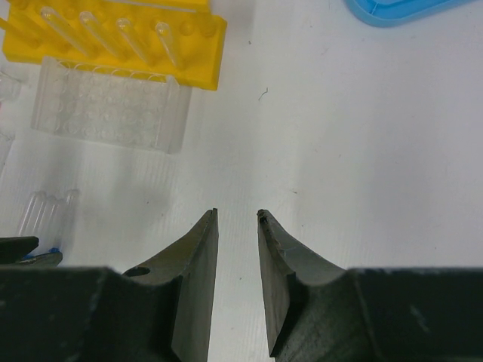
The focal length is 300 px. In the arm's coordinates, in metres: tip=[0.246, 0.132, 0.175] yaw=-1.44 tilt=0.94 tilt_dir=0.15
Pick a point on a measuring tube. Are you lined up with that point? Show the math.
Measuring tube: at (87, 19)
Spot straight below the gripper: (243, 206)
Offset right in the picture ≈ -0.126 m
Offset up in the picture ≈ 0.155 m
Picture right, in the arm's axes = (cos(yaw), sin(yaw)) = (cos(-1.44), sin(-1.44)) = (0.130, -0.991)
Picture up, in the arm's axes = (-sin(yaw), cos(yaw)) = (0.991, 0.130)
Move = offset right × picture right + offset up × picture up = -0.126 × (0.130, -0.991) + 0.155 × (0.991, 0.130) = (0.137, 0.145) m
New position = tip + move = (0.246, 0.132) + (0.137, 0.145) = (0.383, 0.277) m
Length of the move = √(0.137² + 0.145²) = 0.199 m
Lined up (within 0.02 m)? 0.199 ≥ 0.02, so no
